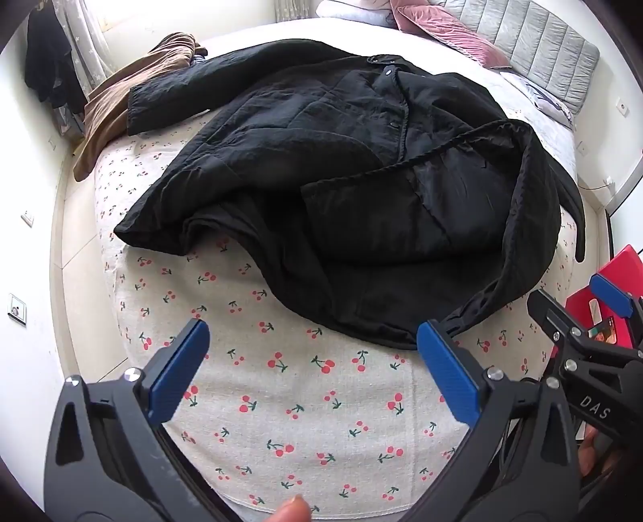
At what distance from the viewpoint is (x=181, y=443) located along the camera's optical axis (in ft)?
0.464

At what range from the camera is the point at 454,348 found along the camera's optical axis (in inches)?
3.20

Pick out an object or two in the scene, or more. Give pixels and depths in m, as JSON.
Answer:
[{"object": "black coat", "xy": [342, 192], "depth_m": 0.201}]

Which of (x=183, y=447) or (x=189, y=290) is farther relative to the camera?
(x=189, y=290)

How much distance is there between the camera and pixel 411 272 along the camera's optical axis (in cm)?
21.0

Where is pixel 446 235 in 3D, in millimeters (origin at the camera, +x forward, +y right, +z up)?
(199, 119, 21)

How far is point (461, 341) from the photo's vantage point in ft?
0.624

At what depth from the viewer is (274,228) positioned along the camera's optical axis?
20.5cm

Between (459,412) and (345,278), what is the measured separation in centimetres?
15.3

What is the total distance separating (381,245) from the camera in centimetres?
20.6

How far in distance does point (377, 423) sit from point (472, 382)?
0.128 meters

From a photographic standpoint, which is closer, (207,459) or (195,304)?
(207,459)

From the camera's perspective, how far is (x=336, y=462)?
0.465 feet

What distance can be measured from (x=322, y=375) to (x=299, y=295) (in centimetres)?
6.8

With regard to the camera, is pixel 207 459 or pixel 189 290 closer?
pixel 207 459

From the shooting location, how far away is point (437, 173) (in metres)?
0.212

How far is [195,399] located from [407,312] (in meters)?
0.192

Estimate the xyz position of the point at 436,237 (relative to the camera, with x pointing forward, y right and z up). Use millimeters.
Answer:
(203, 110, 20)
